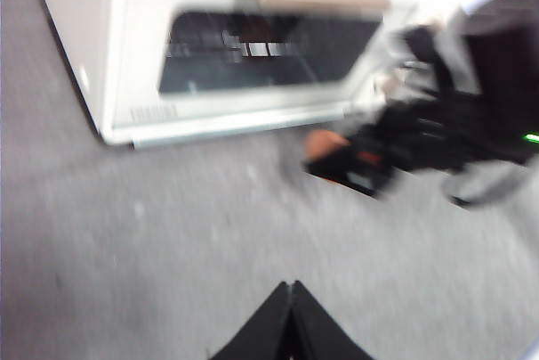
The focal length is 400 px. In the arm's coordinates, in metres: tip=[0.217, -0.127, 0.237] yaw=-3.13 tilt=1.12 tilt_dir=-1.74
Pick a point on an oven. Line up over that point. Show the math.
Oven: at (125, 79)
Where the gripper would land: below the picture
Gap right in the picture ≈ -0.097 m
Gap up in the picture ≈ 0.210 m
Picture right, in the arm's axes = (cos(yaw), sin(yaw)) = (cos(-3.13), sin(-3.13)) = (-1.000, -0.012)
Picture up, in the arm's axes = (-sin(yaw), cos(yaw)) = (0.012, -1.000)
Move = gap right · picture right + gap up · picture up = -0.097 · (-1.000, -0.012) + 0.210 · (0.012, -1.000) = (0.100, -0.209) m
Target = tip + move = (0.217, -0.127) + (0.100, -0.209) = (0.317, -0.336) m
Distance to move = √(0.100² + (-0.209)²) = 0.232 m
Lined up already (within 0.02 m)? 0.232 ≥ 0.02, so no
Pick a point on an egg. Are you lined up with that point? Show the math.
Egg: at (326, 146)
Where the gripper would land: below the picture
Gap right in the picture ≈ 0.084 m
Gap up in the picture ≈ 0.234 m
Picture right, in the arm's axes = (cos(yaw), sin(yaw)) = (cos(-3.13), sin(-3.13)) = (-1.000, -0.012)
Picture up, in the arm's axes = (-sin(yaw), cos(yaw)) = (0.012, -1.000)
Move = gap right · picture right + gap up · picture up = 0.084 · (-1.000, -0.012) + 0.234 · (0.012, -1.000) = (-0.081, -0.235) m
Target = tip + move = (0.217, -0.127) + (-0.081, -0.235) = (0.136, -0.362) m
Distance to move = √((-0.081)² + (-0.235)²) = 0.249 m
Lined up (within 0.02 m)? 0.249 ≥ 0.02, so no
